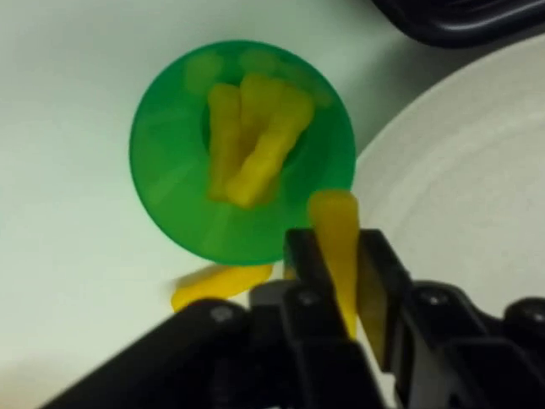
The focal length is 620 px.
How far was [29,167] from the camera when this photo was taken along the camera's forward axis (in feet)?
0.97

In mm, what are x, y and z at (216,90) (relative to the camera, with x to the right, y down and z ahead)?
(-25, -50, 270)

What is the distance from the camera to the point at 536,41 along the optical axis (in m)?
0.24

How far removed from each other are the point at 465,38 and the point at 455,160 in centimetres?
5.8

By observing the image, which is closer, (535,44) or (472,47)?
(535,44)

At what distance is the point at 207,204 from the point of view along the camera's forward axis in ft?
0.84

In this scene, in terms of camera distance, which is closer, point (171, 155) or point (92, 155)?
point (171, 155)

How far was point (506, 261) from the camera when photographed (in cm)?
29.7

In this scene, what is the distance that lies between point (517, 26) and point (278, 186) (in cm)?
11.1

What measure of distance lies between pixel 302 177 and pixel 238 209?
2.9 cm

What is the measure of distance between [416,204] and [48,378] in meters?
0.21

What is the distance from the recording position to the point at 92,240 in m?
0.30

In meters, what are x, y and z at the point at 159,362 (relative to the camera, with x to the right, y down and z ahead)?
(-0.019, 0.027, 0.105)

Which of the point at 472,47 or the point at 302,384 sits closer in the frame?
the point at 302,384

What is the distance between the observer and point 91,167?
0.970 ft

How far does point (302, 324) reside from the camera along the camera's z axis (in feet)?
0.39

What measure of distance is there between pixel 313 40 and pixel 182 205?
3.88 inches

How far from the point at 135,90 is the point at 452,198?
154mm

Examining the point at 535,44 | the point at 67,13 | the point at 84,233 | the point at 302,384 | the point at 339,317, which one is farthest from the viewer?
the point at 84,233

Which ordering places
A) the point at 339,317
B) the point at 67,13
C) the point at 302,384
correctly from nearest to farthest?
the point at 302,384
the point at 339,317
the point at 67,13

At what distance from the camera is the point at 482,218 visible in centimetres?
29.2

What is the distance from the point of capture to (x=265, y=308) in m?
0.13

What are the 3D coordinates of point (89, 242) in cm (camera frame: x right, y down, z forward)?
(-9.2, 1.9, 30.5)
